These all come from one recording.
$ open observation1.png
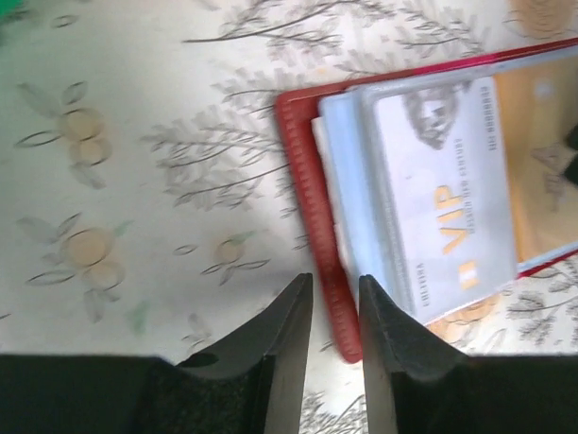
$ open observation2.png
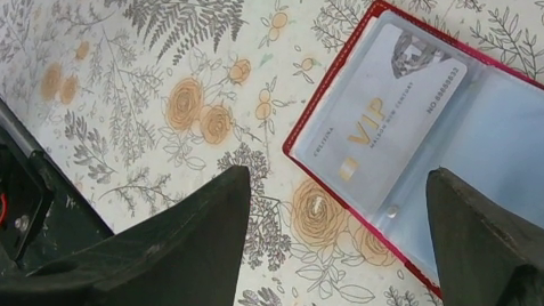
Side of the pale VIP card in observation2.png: right.
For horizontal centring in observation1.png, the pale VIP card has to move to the left.
